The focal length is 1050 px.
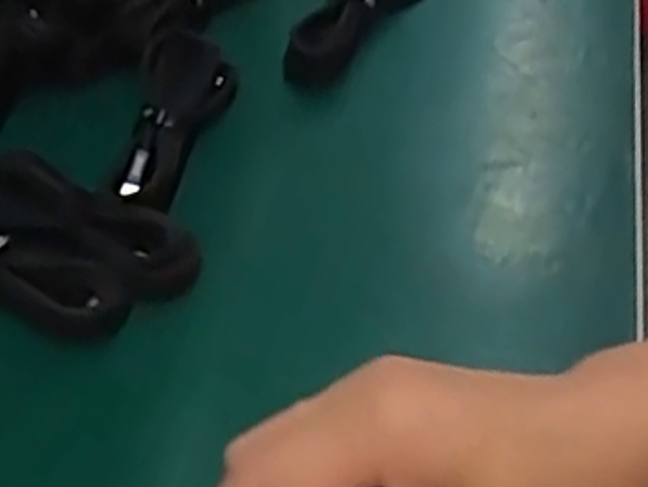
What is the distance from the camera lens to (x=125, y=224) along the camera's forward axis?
457 millimetres

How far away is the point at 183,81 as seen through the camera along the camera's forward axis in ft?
1.698

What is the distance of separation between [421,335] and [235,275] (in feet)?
0.386

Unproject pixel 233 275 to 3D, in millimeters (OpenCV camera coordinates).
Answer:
(-54, 19, 637)

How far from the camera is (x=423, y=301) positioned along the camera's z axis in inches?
24.39

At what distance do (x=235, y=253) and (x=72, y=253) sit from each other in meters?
0.183

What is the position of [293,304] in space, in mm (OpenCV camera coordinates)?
(-18, 37, 642)

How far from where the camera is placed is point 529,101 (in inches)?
19.66

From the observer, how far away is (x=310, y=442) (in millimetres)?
302

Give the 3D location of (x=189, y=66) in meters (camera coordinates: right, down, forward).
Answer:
(-0.066, -0.087, 0.517)

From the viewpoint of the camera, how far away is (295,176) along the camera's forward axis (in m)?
0.585

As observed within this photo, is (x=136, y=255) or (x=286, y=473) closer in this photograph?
(x=286, y=473)

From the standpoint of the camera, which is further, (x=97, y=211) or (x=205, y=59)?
(x=205, y=59)

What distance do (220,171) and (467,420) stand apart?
1.048 ft

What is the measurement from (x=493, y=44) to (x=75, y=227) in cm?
23.3

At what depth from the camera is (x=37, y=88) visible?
529mm

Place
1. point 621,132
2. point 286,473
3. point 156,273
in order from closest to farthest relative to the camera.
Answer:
point 286,473, point 156,273, point 621,132

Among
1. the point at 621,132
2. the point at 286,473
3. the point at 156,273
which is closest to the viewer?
the point at 286,473

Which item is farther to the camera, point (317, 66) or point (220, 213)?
point (220, 213)

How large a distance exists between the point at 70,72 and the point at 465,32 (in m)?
0.205

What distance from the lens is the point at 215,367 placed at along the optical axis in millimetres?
672

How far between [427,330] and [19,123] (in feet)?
0.863

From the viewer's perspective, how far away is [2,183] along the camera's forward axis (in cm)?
46.7
